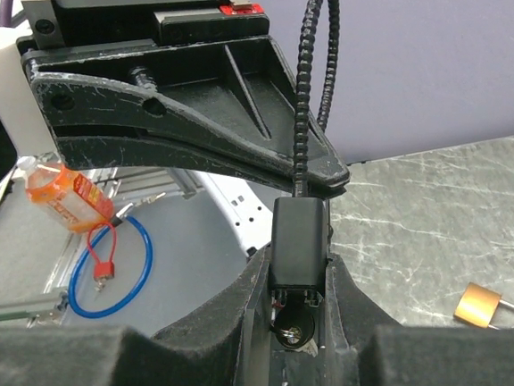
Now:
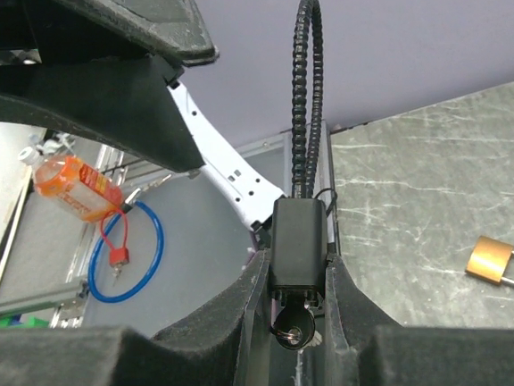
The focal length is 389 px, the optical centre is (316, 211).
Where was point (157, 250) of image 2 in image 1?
[145, 268]
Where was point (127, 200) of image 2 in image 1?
[118, 214]
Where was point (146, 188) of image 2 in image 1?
[139, 204]
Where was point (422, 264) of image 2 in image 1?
[412, 306]
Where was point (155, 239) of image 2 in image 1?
[144, 256]
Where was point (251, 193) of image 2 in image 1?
[251, 219]
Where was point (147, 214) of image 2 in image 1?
[137, 230]
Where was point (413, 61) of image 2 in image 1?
[415, 108]
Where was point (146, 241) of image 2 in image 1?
[134, 257]
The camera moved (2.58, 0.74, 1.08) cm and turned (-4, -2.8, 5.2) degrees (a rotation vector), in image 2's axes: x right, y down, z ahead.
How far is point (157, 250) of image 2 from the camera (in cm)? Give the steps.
In image 1: (145, 268)
Lens distortion: small
With the camera's turn undone = (145, 268) rotated by (4, 2.8, -5.2) degrees = (173, 254)
Parallax in x = 173 − 157 = 16 px
Pixels from centre = 173 − 316 = -143 px
Depth = (focal length × move right − pixels from centre × move ahead) / parallax = (389 × 2.58 − (-143) × 1.08) / 16 = (1003.62 − (-154.44)) / 16 = 1158.06 / 16 = 72.4 cm
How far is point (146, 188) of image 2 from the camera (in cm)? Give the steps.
In image 1: (139, 204)
Lens distortion: small
With the camera's turn undone = (139, 204) rotated by (4, 2.8, -5.2) degrees = (160, 192)
Parallax in x = 160 − 146 = 14 px
Pixels from centre = 160 − 316 = -156 px
Depth = (focal length × move right − pixels from centre × move ahead) / parallax = (389 × 2.58 − (-156) × 1.08) / 14 = (1003.62 − (-168.48)) / 14 = 1172.1 / 14 = 83.7 cm
